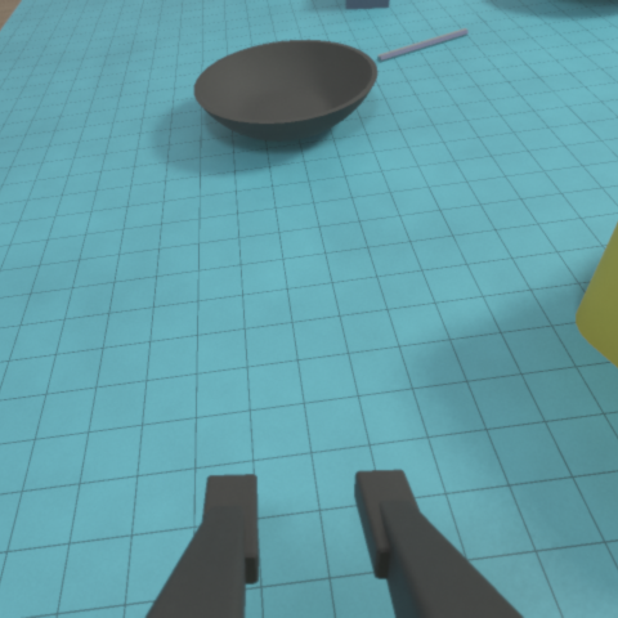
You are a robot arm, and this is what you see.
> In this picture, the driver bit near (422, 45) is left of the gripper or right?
right
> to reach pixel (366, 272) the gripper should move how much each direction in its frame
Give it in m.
right by 0.036, then up by 0.010, then forward by 0.118
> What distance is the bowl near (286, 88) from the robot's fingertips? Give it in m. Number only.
0.279
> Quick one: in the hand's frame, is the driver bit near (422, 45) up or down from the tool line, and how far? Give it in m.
up by 0.110
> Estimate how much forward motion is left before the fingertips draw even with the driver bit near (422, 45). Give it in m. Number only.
0.301
